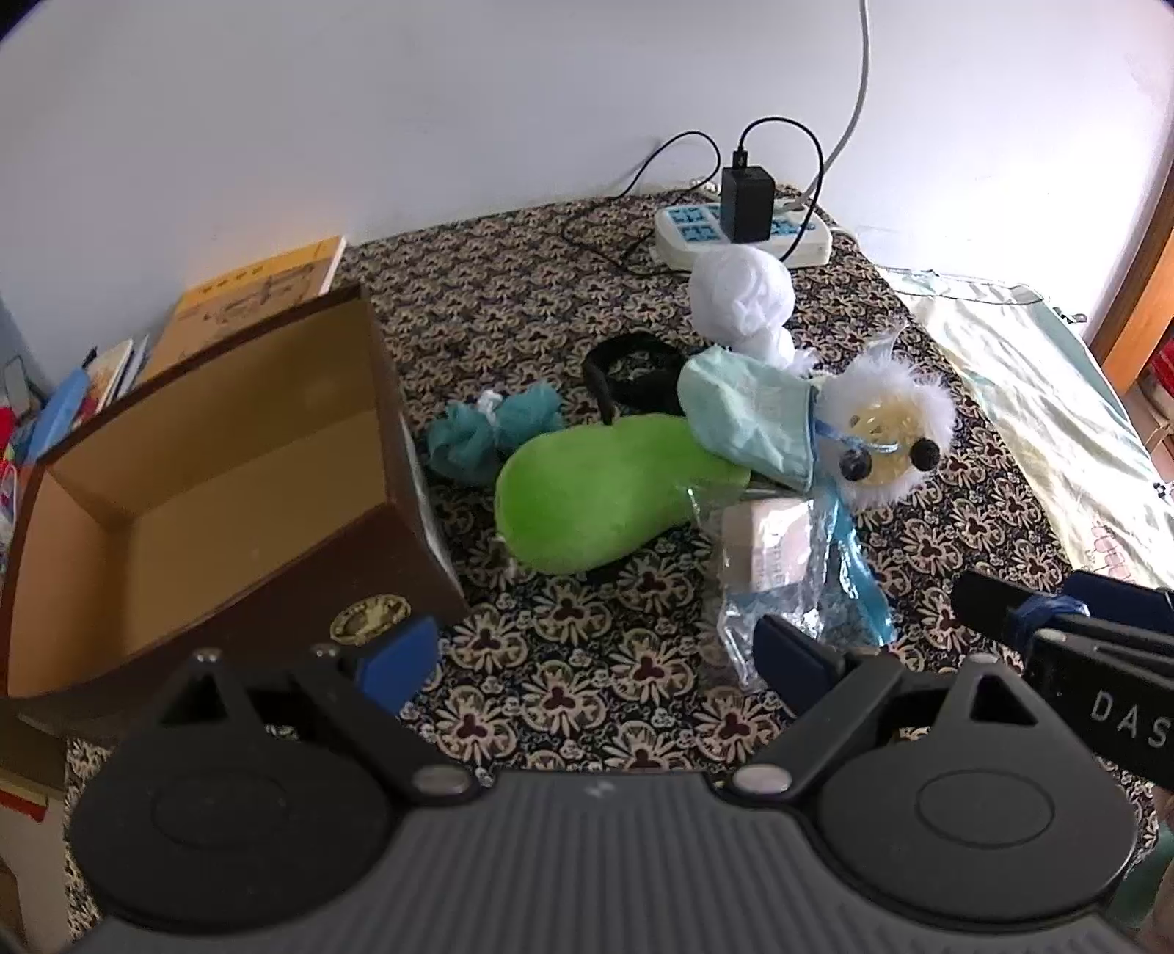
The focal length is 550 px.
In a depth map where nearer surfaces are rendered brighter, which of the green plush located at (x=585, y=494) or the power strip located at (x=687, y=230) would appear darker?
the power strip
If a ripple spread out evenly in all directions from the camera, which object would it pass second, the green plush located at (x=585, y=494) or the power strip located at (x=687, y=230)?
the power strip
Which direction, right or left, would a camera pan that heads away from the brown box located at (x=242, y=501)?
right
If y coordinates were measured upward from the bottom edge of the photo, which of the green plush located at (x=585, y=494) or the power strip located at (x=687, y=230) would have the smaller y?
the green plush
